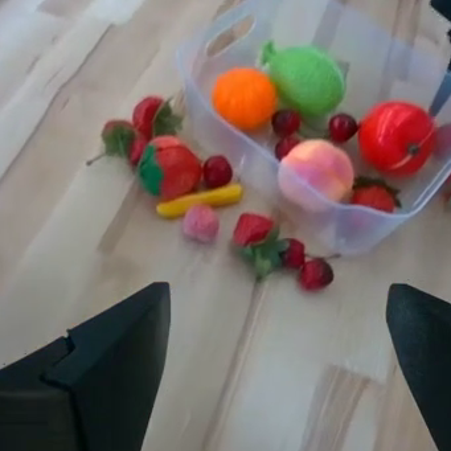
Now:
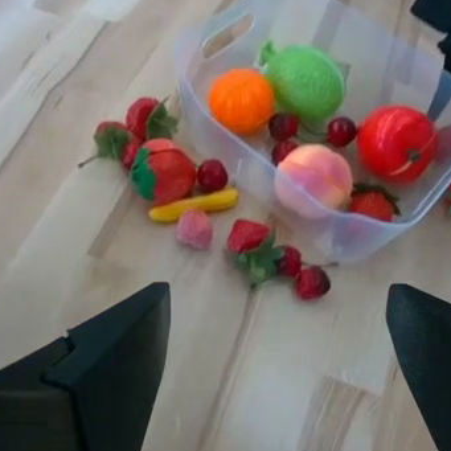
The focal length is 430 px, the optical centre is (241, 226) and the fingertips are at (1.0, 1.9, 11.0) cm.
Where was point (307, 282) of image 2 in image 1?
[311, 274]
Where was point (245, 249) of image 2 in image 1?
[250, 242]
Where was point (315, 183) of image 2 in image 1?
[318, 177]
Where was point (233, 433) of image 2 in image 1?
[238, 427]
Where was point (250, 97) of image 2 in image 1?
[253, 95]
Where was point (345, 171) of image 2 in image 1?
[347, 165]
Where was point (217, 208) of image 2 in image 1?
[222, 202]
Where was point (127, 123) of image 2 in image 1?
[133, 121]
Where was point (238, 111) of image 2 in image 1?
[241, 109]
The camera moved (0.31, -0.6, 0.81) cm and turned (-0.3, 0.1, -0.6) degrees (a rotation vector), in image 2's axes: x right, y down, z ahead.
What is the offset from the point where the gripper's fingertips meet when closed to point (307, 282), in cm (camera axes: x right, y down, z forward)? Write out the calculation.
Match in image 1: (311, 274)
Lens distortion: small
With the camera's turn undone = (311, 274) rotated by (0.3, -0.1, 0.6) degrees = (310, 272)
Shift in y = 272 − 282 = -10 px
Pixels from centre = 272 − 226 = 46 px
Depth = (focal length × move down − pixels from centre × move ahead) / shift = (430 × (-0.6) − 46 × 0.81) / (-10) = (-258 − 37.26) / (-10) = -295.26 / (-10) = 29.5 cm
Right of the camera = (x − centre x) × depth / focal length = (307 − 241) × 29.5 / 430 = 4.5 cm
Down from the camera = (y − centre y) × depth / focal length = (282 − 226) × 29.5 / 430 = 3.8 cm
From the fingertips = (right, down, depth) − fingertips = (4.5, 3.8, 29.5) − (1.0, 1.9, 11.0) = (3.5, 1.9, 18.5) cm
Between the fingers? no
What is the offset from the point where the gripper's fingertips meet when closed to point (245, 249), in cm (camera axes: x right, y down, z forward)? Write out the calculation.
Match in image 1: (250, 242)
Lens distortion: small
With the camera's turn undone = (250, 242) rotated by (0.3, -0.1, 0.6) degrees = (249, 240)
Shift in y = 240 − 249 = -9 px, too small to triangulate
Depth ≈ 28.8 cm
Right of the camera = (x − centre x) × depth / focal length = (245 − 241) × 28.8 / 430 = 0.3 cm
Down from the camera = (y − centre y) × depth / focal length = (249 − 226) × 28.8 / 430 = 1.5 cm
From the fingertips = (right, down, depth) − fingertips = (0.3, 1.5, 28.8) − (1.0, 1.9, 11.0) = (-0.7, -0.4, 17.8) cm
Between the fingers? no
